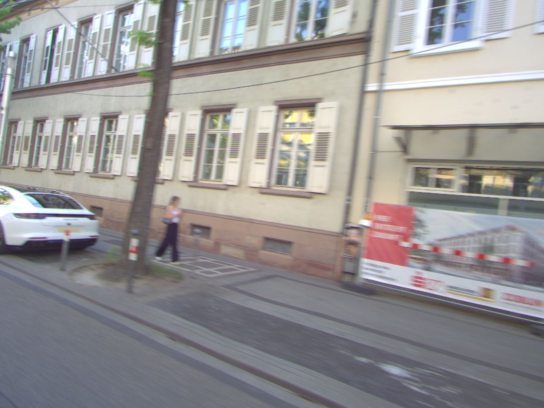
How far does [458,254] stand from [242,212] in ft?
19.0

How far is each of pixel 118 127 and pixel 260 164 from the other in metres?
7.08

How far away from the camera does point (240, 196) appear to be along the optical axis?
33.9 feet

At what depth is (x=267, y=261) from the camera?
9.57m

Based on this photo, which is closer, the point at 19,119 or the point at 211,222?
the point at 211,222

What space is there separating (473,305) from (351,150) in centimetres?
433

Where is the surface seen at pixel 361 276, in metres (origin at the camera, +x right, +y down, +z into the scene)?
(2.06, 1.61, 7.80)

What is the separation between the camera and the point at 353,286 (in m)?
7.65

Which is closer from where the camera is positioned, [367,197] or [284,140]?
[367,197]

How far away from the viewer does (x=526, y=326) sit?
21.5 ft

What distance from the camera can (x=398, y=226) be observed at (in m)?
7.66

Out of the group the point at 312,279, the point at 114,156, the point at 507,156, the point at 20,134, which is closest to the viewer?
the point at 507,156

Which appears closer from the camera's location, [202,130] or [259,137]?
[259,137]

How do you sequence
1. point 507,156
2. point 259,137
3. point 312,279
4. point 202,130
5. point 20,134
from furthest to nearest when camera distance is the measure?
point 20,134, point 202,130, point 259,137, point 312,279, point 507,156

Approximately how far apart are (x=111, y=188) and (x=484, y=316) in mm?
12980

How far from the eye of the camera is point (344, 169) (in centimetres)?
883

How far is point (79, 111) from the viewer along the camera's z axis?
49.5 ft

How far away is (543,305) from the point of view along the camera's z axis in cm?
625

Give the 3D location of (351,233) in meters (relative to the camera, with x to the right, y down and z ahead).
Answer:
(1.97, 0.70, 8.40)

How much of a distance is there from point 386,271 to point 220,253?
16.4 ft

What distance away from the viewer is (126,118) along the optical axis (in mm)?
13266

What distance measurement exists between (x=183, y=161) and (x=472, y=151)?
8.42 metres

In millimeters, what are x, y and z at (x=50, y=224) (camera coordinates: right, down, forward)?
(-4610, 402, 6772)
